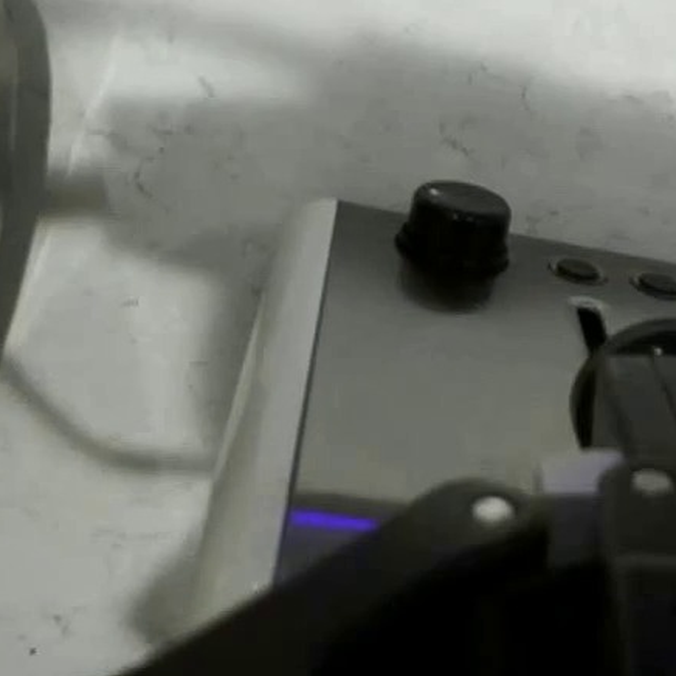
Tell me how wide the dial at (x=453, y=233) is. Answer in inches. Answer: 1.0 in
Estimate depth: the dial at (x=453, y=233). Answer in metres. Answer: 0.279 m
